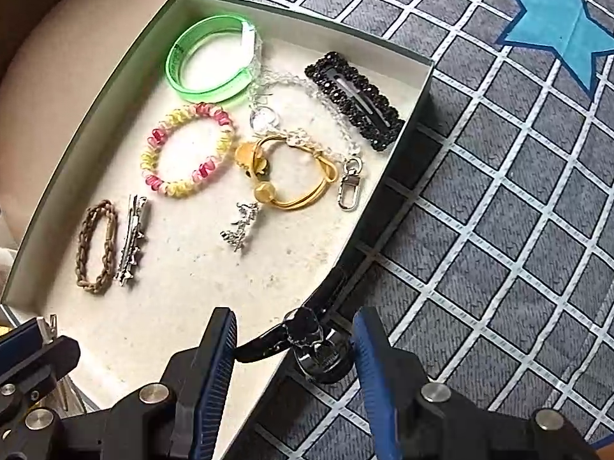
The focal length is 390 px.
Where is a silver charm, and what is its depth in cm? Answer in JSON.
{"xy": [233, 236], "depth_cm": 24.3}
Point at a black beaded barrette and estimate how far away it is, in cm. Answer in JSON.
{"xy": [358, 98], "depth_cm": 24.3}
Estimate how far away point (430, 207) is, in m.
0.228
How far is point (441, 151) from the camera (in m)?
0.235
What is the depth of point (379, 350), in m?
0.096
